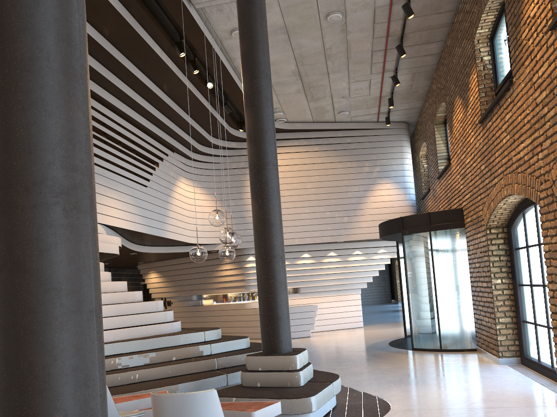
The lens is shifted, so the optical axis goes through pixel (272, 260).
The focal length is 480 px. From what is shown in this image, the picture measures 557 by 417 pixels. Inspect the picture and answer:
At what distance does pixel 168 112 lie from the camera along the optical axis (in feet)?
35.2

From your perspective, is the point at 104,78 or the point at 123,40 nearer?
the point at 123,40

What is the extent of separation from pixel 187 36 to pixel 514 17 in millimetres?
5128

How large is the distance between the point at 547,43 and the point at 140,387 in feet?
19.8

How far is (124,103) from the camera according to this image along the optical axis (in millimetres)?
9603

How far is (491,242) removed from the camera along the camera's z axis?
7783 millimetres

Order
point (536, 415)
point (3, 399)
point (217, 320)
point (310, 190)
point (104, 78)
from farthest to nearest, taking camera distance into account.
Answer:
point (217, 320), point (310, 190), point (104, 78), point (536, 415), point (3, 399)

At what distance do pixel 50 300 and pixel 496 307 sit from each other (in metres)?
7.62

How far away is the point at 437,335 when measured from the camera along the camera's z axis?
9.47 meters

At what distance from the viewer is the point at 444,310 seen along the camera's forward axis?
9398mm

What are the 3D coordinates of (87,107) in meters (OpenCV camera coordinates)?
(-0.66, -0.54, 1.70)

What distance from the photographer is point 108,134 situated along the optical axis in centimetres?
926

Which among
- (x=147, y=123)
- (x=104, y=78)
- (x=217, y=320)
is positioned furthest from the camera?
(x=217, y=320)

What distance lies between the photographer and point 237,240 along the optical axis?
4.62m

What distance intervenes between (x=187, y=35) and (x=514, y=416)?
7.53m

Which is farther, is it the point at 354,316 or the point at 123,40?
the point at 354,316

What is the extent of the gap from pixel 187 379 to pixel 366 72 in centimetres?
792

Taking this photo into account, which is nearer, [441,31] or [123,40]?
[123,40]

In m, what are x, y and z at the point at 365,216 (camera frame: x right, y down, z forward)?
(2.70, -1.27, 14.03)

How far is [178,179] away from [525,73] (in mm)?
8848

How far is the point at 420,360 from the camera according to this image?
8.65 metres

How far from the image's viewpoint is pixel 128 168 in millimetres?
9782

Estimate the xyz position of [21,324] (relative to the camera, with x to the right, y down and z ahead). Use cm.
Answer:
(-77, 20, 147)
